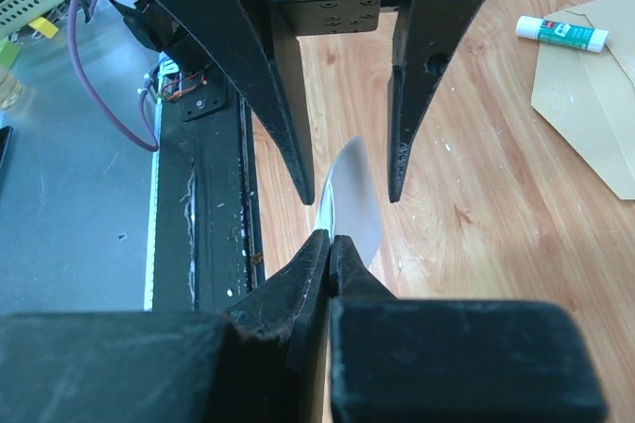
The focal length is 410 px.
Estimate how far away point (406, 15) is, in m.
0.117
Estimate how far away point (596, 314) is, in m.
0.305
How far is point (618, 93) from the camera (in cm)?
36.4
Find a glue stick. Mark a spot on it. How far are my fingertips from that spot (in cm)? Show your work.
Where the fingertips would meet: at (332, 243), depth: about 14.9 cm
Glue stick: at (568, 35), depth: about 38.7 cm
Forward = object depth - fingertip depth = 38.7 - 14.9 = 23.8 cm
Right of the fingertips: about 21.8 cm
Down from the fingertips: about -17.1 cm
Straight-line distance = sqrt(forward^2 + right^2 + down^2) = sqrt(23.8^2 + 21.8^2 + (-17.1)^2) = 36.5 cm
